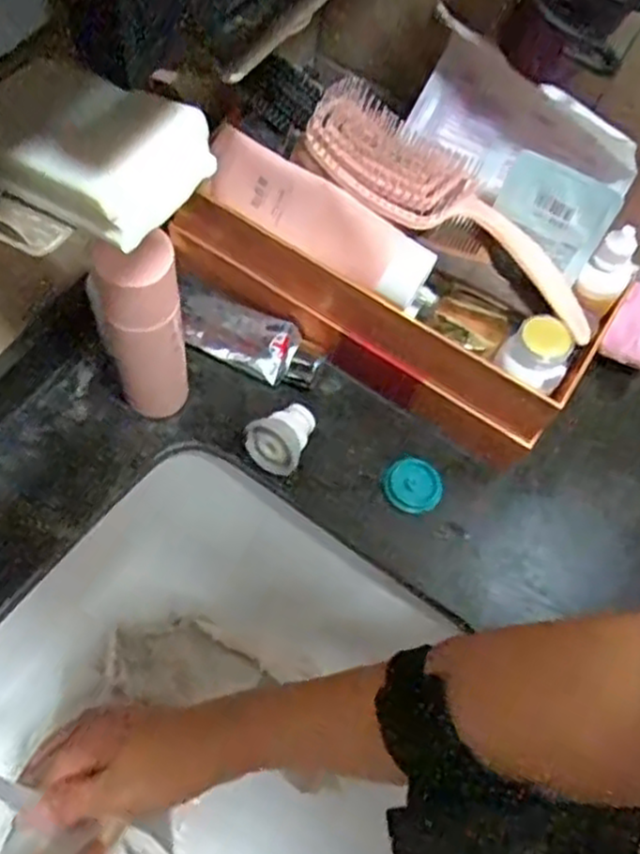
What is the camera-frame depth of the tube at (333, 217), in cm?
50.9
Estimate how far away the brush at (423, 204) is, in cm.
48.1
